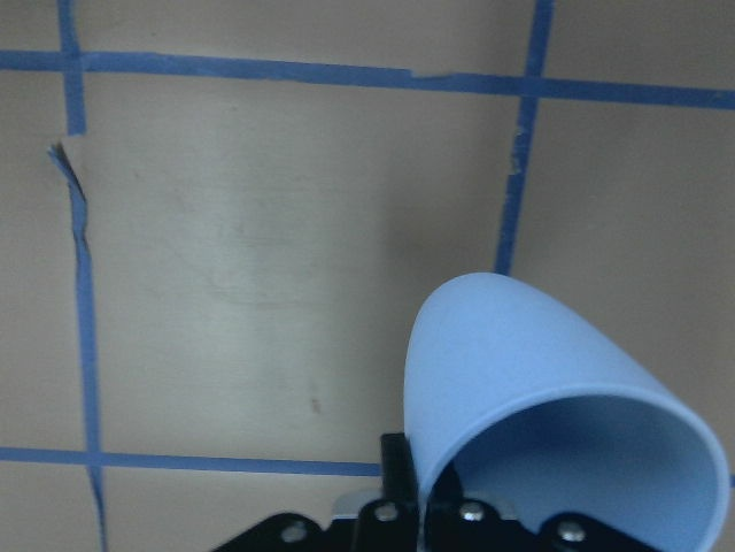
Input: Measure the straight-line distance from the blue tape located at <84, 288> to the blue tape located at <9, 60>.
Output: 12.5 cm
